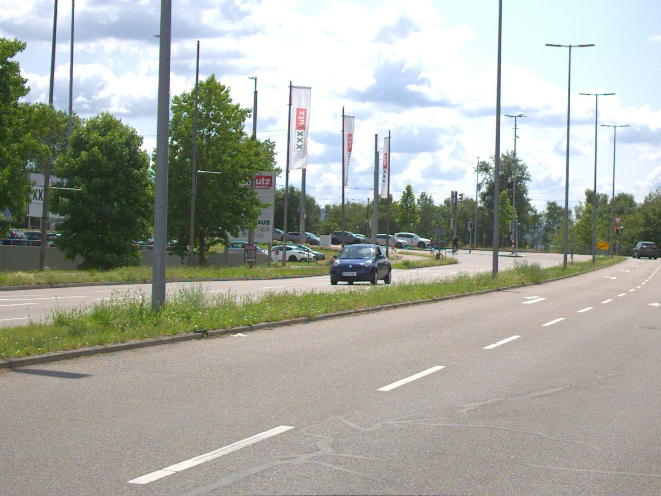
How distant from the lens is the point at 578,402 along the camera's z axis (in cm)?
1416

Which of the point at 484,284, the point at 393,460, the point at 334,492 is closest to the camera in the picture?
the point at 334,492

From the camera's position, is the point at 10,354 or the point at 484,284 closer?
the point at 10,354

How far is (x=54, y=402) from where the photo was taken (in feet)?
39.7

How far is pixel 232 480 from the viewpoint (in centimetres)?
895

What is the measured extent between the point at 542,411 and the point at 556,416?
28 centimetres

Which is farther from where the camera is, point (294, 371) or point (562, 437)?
point (294, 371)

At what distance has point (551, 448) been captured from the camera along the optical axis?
36.2 ft

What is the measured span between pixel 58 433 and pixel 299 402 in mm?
3131

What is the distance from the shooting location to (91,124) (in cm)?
6300

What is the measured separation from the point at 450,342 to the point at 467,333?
1.98 metres

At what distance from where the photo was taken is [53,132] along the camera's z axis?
5043cm

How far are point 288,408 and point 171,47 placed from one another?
343 inches

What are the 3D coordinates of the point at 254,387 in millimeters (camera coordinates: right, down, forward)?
(-742, 1358, 13835)

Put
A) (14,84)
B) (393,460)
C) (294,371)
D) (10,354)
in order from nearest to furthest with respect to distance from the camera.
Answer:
(393,460) < (10,354) < (294,371) < (14,84)

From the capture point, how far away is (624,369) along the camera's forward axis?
701 inches

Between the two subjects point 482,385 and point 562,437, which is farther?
point 482,385

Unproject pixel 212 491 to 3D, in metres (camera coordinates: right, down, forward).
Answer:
(-0.71, 1.45, 8.50)

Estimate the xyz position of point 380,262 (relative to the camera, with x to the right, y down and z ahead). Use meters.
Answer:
(1.85, 0.52, 52.27)

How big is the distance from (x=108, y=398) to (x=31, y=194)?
121 feet

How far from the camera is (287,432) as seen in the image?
11110 millimetres

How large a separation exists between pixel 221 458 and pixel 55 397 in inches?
120

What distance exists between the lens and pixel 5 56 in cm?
4803
